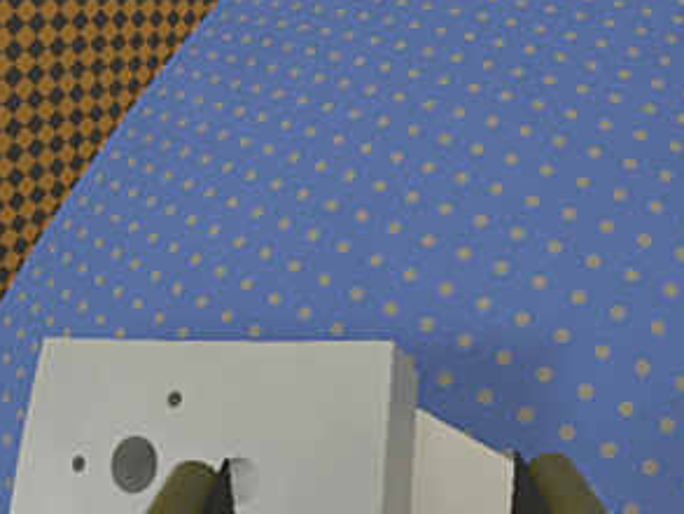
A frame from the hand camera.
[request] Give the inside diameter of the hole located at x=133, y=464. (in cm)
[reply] 2
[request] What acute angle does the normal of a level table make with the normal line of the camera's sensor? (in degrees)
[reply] 32
